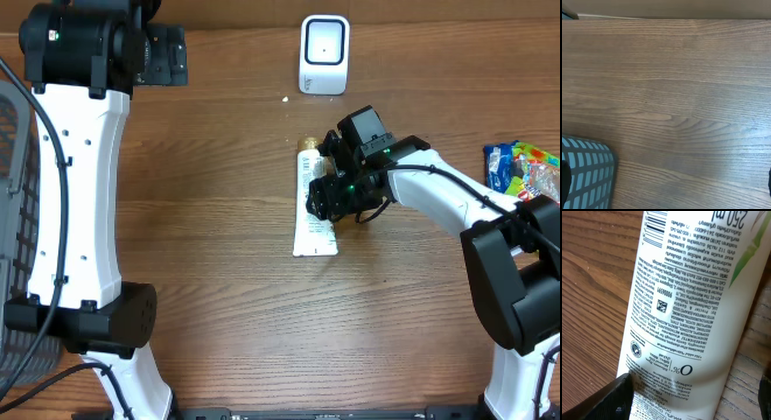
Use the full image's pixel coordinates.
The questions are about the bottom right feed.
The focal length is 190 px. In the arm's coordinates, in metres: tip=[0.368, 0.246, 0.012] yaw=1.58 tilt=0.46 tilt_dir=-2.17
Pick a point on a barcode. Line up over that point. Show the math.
Barcode: at (656, 224)
Going straight down, the gripper lands at: (694, 383)
Offset right in the picture ≈ -0.003 m
Offset up in the picture ≈ 0.069 m
Picture right, in the arm's axes = (cos(yaw), sin(yaw)) = (cos(1.58), sin(1.58)) = (-0.009, 1.000)
Picture up, in the arm's axes = (-sin(yaw), cos(yaw)) = (-1.000, -0.009)
Move = offset right · picture right + offset up · picture up = -0.003 · (-0.009, 1.000) + 0.069 · (-1.000, -0.009) = (-0.069, -0.004) m
Goal = tip + move = (0.368, 0.246) + (-0.069, -0.004) = (0.299, 0.242) m
Length of the move = √((-0.069)² + (-0.004)²) = 0.069 m
Lined up before moving (within 0.02 m)? 0.069 ≥ 0.02, so no
